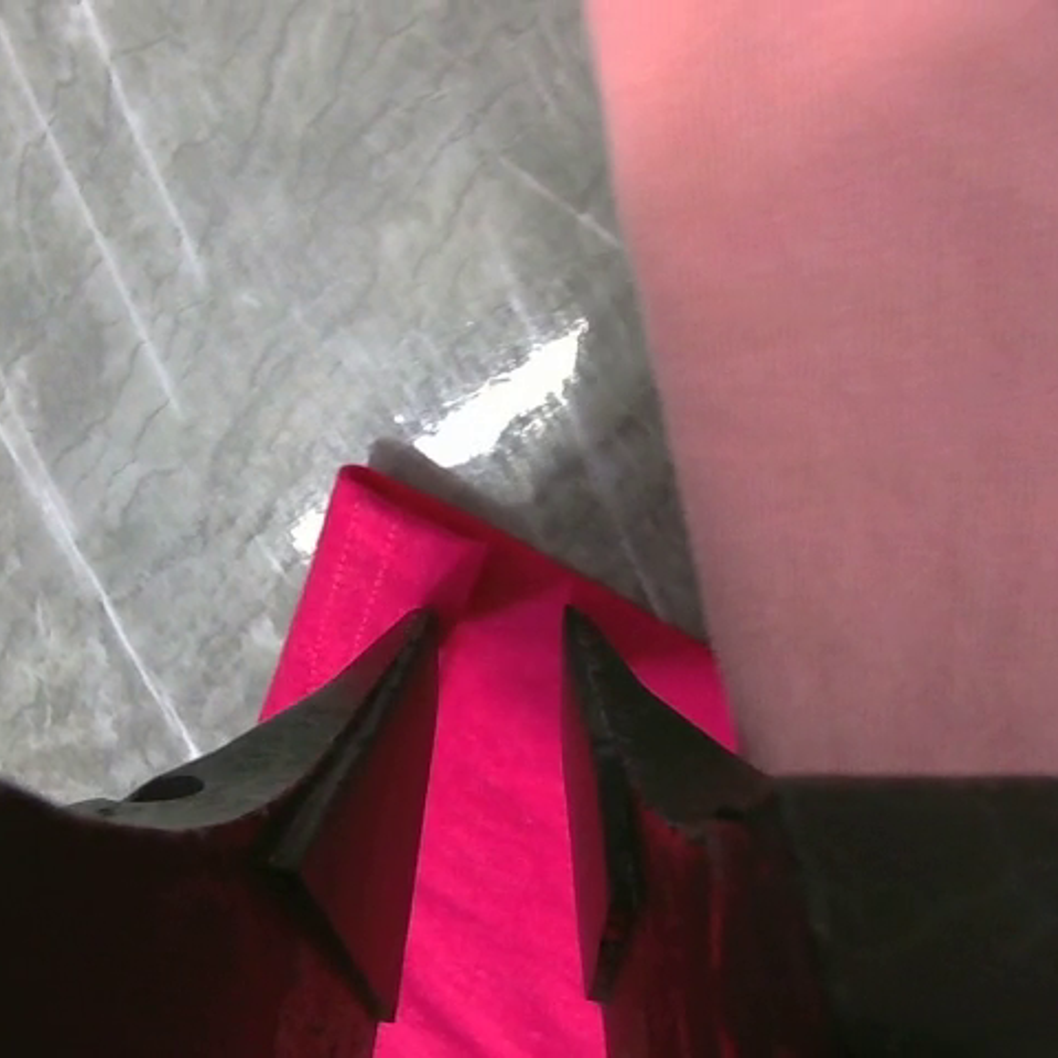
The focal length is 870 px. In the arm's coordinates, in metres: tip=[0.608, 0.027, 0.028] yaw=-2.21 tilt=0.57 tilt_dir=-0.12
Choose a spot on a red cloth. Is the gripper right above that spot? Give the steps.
Red cloth: at (492, 986)
Going straight down, the gripper lands at: (505, 618)
Offset right in the picture: about -0.004 m
Offset up in the picture: about -0.094 m
Picture right, in the arm's axes = (cos(yaw), sin(yaw)) = (cos(-2.21), sin(-2.21)) = (-0.597, -0.803)
Picture up, in the arm's axes = (-sin(yaw), cos(yaw)) = (0.803, -0.597)
Move = offset right * picture right + offset up * picture up = -0.004 * (-0.597, -0.803) + (-0.094) * (0.803, -0.597) = (-0.073, 0.059) m
Target = tip + move = (0.608, 0.027) + (-0.073, 0.059) = (0.535, 0.086) m
Distance to move = sqrt((-0.073)^2 + 0.059^2) = 0.094 m
Lined up (within 0.02 m)? 0.094 >= 0.02, so no
